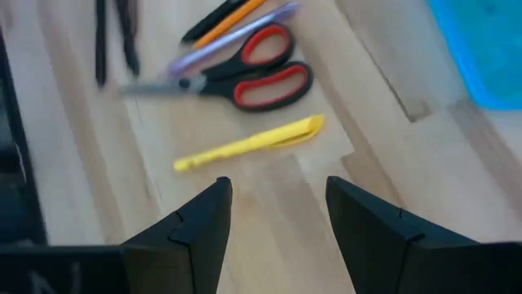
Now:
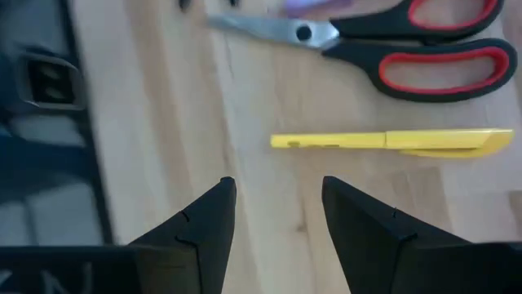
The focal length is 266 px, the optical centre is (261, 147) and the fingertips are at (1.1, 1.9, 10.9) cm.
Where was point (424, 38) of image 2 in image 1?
[257, 70]
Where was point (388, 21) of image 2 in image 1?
[234, 64]
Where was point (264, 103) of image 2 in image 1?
[168, 139]
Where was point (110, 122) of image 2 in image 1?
[51, 183]
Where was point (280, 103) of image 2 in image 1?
[179, 136]
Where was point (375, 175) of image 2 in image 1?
[253, 172]
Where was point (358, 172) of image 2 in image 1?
[241, 173]
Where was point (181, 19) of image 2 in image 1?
[101, 95]
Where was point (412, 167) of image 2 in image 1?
[276, 158]
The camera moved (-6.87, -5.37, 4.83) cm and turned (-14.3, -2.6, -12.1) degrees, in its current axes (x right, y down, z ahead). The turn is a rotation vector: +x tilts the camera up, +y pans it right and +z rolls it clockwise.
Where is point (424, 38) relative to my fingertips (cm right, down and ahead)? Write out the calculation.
Match in image 1: (257, 70)
Lens distortion: small
Without the rotation = (257, 70) rotated by (14.3, 2.6, 12.1) degrees = (295, -7)
Shift in x = 295 - 424 = -129 px
Pixels from centre = 295 - 261 = 34 px
Depth = (focal length * move right - pixels from centre * move ahead) / shift = (266 * (-6.87) - 34 * 4.83) / (-129) = (-1827.42 - 164.22) / (-129) = -1991.64 / (-129) = 15.4 cm
Right of the camera ~ 9.6 cm
Down from the camera ~ -6.4 cm
Offset = (right, down, depth) - fingertips = (9.6, -6.4, 15.4) - (1.1, 1.9, 10.9) = (8.5, -8.3, 4.5) cm
Is that point where the fingertips would close? no
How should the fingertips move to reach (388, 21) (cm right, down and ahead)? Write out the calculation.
Match in image 1: (234, 64)
Lens distortion: small
Without the rotation = (234, 64) rotated by (14.3, 2.6, 12.1) degrees = (271, -19)
Shift in x = 271 - 388 = -117 px
Pixels from centre = 271 - 261 = 10 px
Depth = (focal length * move right - pixels from centre * move ahead) / shift = (266 * (-6.87) - 10 * 4.83) / (-117) = (-1827.42 - 48.3) / (-117) = -1875.72 / (-117) = 16.0 cm
Right of the camera = (x - centre x) * depth / focal length = (388 - 261) * 16.0 / 266 = 7.6 cm
Down from the camera = (y - centre y) * depth / focal length = (21 - 147) * 16.0 / 266 = -7.6 cm
Offset = (right, down, depth) - fingertips = (7.6, -7.6, 16.0) - (1.1, 1.9, 10.9) = (6.5, -9.5, 5.1) cm
Is that point where the fingertips would close? no
